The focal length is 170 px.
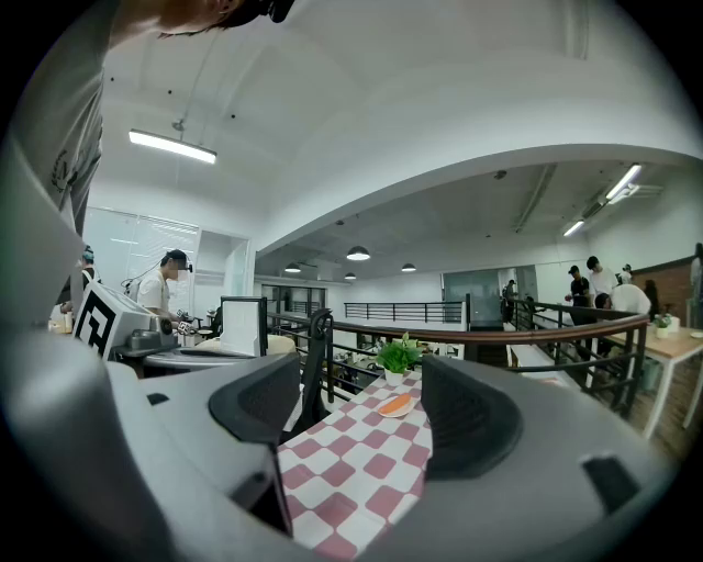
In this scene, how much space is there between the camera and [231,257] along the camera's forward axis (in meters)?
3.166

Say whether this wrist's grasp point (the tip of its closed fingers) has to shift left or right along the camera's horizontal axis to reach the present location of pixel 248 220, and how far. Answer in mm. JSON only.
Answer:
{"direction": "left", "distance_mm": 2102}

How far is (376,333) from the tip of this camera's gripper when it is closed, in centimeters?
126.2

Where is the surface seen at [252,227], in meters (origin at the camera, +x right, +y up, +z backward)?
(-2.057, 0.985, -2.881)

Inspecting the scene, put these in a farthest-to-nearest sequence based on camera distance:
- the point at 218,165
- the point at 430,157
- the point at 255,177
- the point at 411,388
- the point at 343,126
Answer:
1. the point at 255,177
2. the point at 218,165
3. the point at 343,126
4. the point at 430,157
5. the point at 411,388

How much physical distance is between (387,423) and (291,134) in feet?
11.277

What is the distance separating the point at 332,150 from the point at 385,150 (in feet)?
2.998

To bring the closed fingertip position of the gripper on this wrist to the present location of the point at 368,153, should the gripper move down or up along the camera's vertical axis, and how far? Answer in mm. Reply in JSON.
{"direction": "up", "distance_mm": 1338}

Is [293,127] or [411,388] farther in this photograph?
[293,127]

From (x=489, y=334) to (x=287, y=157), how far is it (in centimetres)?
367.1

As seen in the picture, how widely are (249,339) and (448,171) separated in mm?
1895

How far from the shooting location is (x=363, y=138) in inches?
60.53

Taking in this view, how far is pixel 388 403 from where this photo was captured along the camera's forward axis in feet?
1.907

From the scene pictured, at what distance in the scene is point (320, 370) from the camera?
2.487 feet

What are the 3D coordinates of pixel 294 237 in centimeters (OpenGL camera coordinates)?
(-94.1, 61.4, -241.4)

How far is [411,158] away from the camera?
1167 mm

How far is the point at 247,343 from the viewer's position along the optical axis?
0.985m

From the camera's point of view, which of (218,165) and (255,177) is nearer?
(218,165)

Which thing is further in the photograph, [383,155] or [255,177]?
[255,177]

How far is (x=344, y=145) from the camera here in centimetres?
172.5

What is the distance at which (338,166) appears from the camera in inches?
68.42

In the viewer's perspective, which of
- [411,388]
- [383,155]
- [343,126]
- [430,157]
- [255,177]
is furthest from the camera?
[255,177]

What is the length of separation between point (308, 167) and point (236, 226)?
1730 mm

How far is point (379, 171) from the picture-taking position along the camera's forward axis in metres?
1.361

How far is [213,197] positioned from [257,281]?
3.956 m

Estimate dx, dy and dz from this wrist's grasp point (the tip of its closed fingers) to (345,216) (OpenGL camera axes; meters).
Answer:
(-0.117, 0.748, -1.714)

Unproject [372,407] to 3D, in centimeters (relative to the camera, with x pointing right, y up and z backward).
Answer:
(7.2, -56.4, -60.6)
